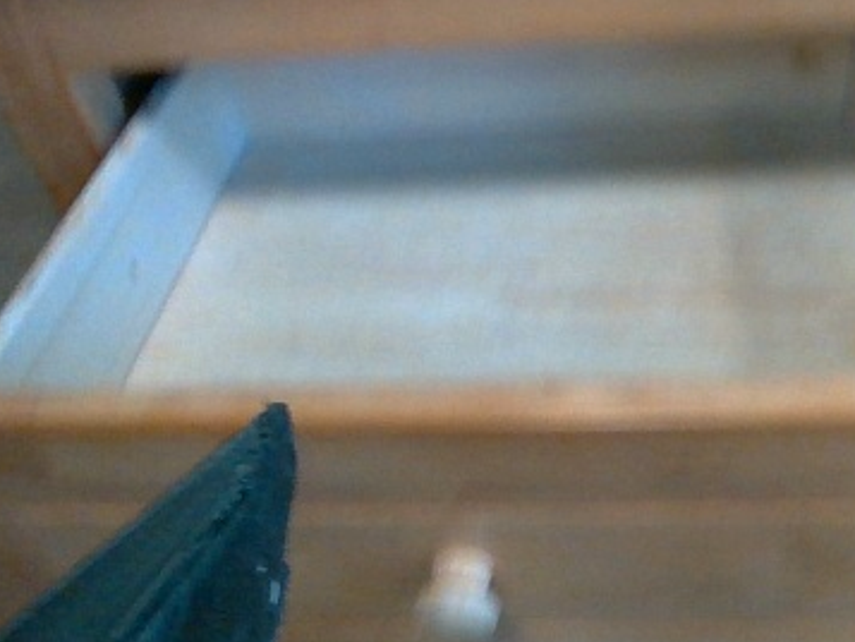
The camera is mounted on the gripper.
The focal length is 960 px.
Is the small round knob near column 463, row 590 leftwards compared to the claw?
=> Yes.
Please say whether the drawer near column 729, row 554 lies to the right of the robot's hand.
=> Yes.
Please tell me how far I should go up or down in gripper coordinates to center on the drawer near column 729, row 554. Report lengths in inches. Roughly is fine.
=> Down: 6 in.
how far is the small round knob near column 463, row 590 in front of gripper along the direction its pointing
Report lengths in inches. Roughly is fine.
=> 4 in.
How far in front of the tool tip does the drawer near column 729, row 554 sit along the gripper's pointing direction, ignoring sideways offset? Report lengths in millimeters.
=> 113 mm.
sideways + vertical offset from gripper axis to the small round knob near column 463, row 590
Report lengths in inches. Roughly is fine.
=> Left: 1 in, down: 7 in.
